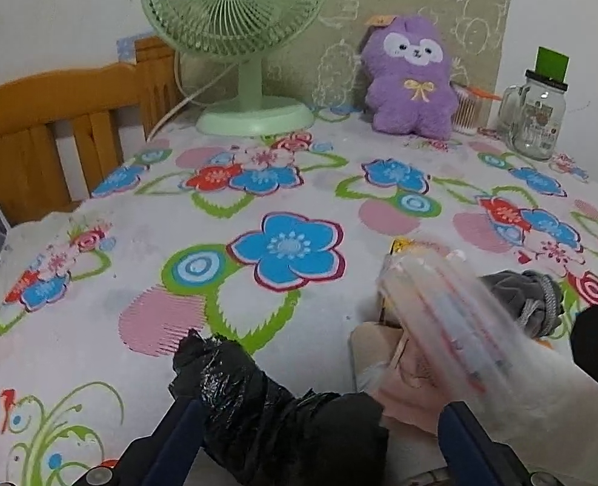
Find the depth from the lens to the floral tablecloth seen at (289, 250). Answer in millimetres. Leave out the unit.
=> 274
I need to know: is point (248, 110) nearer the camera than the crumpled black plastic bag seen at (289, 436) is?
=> No.
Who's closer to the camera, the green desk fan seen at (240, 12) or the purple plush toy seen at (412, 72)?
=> green desk fan
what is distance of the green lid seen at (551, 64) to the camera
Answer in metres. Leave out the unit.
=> 0.434
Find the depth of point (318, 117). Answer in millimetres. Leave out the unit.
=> 573
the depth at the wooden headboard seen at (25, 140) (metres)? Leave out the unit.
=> 0.629
